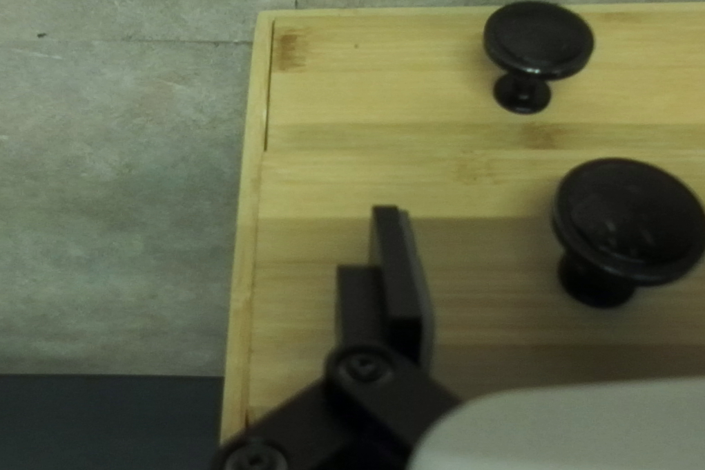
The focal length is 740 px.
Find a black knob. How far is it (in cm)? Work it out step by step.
Pixel: (537, 34)
Opposite edges: (495, 64), (594, 42)
Apparent size = sqrt((594 - 495)^2 + (64 - 42)^2) = 101 px
Actual size: about 2.9 cm
Depth = focal length * actual size / apparent size = 740 * 2.9 / 101 = 21.2 cm
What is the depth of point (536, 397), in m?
0.081
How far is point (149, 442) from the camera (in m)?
0.522
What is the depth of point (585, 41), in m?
0.210
